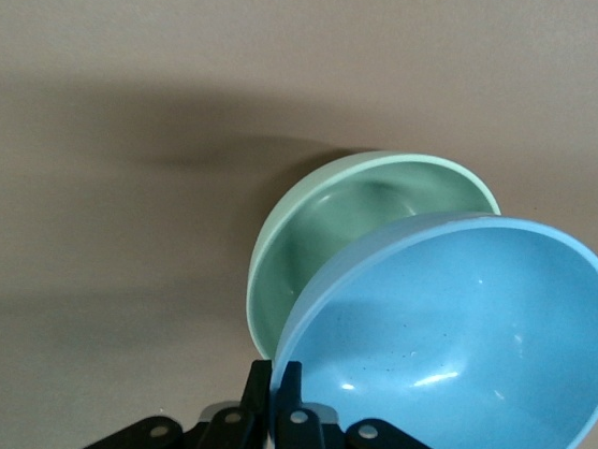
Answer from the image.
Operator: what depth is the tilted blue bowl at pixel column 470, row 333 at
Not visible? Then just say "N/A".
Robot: Roughly 183 millimeters.
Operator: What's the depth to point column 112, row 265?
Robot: I'd estimate 208 millimeters.
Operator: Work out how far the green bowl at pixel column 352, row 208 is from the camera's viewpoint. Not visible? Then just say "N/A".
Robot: The camera is 222 millimeters from the green bowl at pixel column 352, row 208.
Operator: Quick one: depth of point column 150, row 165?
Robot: Looks like 192 millimeters.
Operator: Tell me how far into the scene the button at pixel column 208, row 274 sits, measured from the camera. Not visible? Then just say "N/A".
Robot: N/A
